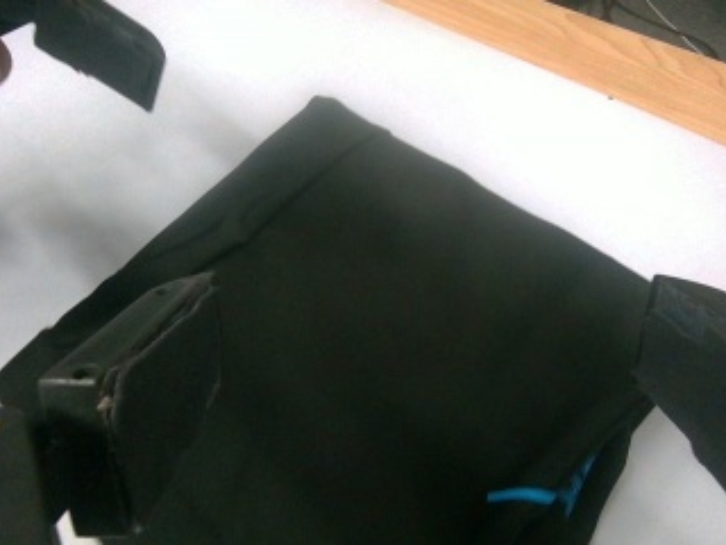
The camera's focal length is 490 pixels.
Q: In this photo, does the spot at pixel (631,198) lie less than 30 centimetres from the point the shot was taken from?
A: yes
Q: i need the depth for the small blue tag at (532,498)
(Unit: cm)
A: Maybe 15.5 centimetres.
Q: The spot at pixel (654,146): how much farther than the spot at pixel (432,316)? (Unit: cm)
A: About 4.6 centimetres.
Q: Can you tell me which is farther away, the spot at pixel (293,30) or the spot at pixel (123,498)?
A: The spot at pixel (293,30) is farther.
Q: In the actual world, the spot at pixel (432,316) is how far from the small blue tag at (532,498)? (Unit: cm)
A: Around 7.3 centimetres.
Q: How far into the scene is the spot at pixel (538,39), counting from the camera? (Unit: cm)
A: 34.0 centimetres or so.
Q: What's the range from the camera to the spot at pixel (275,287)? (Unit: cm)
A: Looks like 21.5 centimetres.
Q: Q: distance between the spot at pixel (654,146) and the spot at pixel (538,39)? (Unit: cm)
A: It's about 14.1 centimetres.
